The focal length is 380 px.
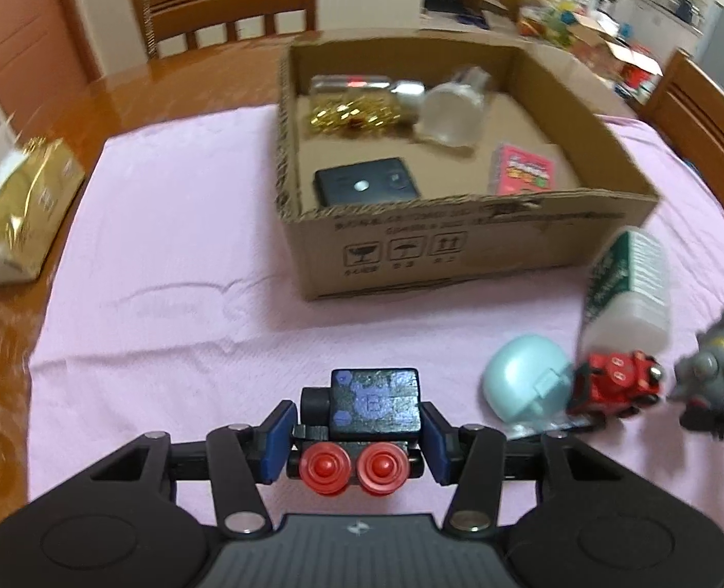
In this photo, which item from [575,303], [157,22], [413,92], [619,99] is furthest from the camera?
[157,22]

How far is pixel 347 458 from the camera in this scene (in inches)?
4.79

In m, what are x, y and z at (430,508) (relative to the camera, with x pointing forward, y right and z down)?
(0.174, 0.036, 0.111)

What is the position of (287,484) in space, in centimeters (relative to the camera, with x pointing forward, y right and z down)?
(17.9, -3.9, 9.9)

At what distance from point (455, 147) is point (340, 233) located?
0.175 m

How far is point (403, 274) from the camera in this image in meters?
0.229

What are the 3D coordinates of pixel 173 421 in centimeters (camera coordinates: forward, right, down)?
(19.3, -10.9, 7.2)

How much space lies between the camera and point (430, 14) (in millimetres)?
2647

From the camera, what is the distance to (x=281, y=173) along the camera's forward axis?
190 millimetres

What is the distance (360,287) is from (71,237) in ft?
0.869

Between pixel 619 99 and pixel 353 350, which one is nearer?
pixel 353 350

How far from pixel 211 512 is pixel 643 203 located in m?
0.320

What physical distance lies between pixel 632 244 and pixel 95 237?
1.322 ft

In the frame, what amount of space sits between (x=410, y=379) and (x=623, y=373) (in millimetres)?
124

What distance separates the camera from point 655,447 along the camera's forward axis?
186mm

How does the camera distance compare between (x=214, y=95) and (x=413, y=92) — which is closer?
(x=413, y=92)

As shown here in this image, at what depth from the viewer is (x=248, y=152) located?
31.4 cm

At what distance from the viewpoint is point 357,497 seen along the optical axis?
177 mm

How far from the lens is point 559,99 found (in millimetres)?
291

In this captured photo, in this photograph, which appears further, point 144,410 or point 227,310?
point 227,310

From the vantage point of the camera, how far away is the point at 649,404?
0.164m

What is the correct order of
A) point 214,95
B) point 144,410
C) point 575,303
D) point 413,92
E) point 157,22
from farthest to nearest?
point 157,22 > point 214,95 > point 413,92 > point 575,303 > point 144,410

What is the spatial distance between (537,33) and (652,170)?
3272mm
